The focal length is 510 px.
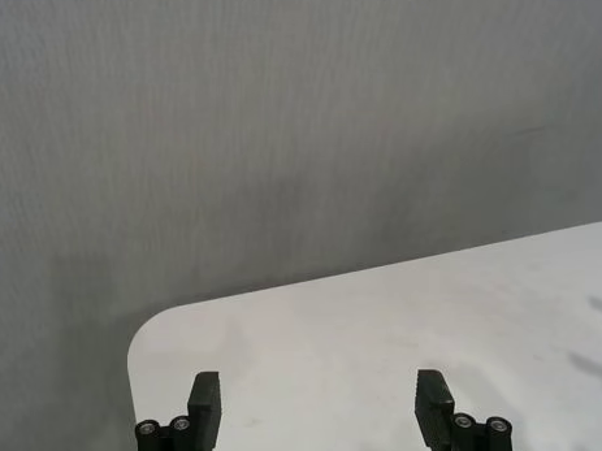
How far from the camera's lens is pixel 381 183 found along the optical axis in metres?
0.601

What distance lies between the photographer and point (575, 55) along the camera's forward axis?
0.615 metres

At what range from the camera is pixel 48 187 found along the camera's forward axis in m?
0.379

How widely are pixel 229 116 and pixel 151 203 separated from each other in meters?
0.102

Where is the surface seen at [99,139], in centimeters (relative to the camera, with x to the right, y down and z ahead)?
(-15.1, -6.4, 37.8)

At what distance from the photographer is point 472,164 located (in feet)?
2.174

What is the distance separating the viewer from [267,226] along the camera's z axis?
55.6 centimetres

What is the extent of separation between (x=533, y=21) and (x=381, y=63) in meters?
0.185

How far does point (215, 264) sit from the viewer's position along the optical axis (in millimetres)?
548

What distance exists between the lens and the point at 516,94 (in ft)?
2.000

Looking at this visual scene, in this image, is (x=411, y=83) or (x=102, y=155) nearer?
(x=102, y=155)

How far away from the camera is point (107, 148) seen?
1.269ft

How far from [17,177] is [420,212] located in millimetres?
480

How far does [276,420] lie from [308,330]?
0.090 meters

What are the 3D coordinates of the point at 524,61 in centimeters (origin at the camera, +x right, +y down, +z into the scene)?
(24.7, -18.1, 57.2)

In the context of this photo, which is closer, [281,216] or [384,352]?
[384,352]

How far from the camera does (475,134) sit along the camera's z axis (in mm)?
623

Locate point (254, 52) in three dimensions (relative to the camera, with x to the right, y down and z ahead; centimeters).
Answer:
(-3.8, -13.8, 40.8)

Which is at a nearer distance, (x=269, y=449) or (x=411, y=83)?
(x=269, y=449)

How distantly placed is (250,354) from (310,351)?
0.155 ft

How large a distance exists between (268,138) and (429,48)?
181mm
